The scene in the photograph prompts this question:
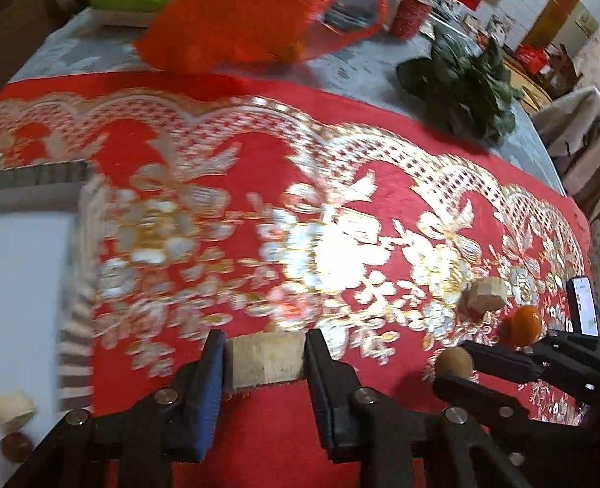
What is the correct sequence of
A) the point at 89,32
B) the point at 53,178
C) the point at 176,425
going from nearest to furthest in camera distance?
the point at 176,425
the point at 53,178
the point at 89,32

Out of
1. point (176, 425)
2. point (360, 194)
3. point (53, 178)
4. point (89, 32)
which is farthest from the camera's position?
point (89, 32)

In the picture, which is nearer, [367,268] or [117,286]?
[117,286]

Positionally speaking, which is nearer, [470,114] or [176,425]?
[176,425]

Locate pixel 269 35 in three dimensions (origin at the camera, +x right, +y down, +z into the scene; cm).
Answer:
(-1.9, -16.5, 19.7)

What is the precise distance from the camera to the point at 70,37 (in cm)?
25.0

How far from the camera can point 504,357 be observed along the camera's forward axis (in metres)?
0.140

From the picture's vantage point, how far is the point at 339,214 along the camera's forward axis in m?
0.210

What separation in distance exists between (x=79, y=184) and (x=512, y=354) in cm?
28.4

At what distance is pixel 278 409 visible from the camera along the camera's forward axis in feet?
0.487

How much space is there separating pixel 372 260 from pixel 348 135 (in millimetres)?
114

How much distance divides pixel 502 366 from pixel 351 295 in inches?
4.29

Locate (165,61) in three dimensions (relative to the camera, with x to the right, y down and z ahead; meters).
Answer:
(-0.118, -0.170, 0.221)

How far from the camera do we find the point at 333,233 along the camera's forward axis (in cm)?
20.2

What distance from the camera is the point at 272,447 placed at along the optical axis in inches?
5.44

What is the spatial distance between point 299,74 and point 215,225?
0.659ft

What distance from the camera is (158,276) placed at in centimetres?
16.2

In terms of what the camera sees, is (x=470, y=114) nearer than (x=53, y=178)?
No

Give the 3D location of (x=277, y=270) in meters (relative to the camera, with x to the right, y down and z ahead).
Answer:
(-0.014, 0.016, 0.182)

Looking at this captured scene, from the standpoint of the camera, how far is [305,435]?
0.476ft

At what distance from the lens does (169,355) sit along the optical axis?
146mm

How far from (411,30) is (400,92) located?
0.187 meters

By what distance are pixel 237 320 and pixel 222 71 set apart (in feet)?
0.748
